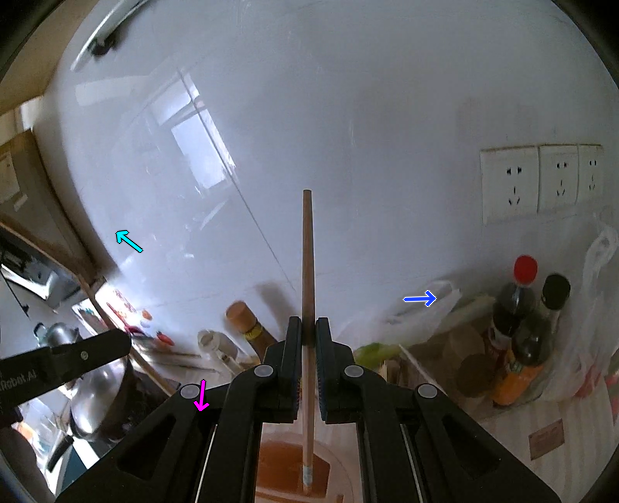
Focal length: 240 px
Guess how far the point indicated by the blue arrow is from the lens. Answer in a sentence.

The point indicated by the blue arrow sits 10.8 in from the camera.

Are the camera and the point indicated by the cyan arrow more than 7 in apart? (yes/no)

yes

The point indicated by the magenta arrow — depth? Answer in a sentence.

Along the camera's viewing axis, the point indicated by the magenta arrow is 2.3 in out.

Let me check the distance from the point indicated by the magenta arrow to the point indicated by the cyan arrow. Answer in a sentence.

The vector from the point indicated by the magenta arrow to the point indicated by the cyan arrow has a length of 16.4 in.

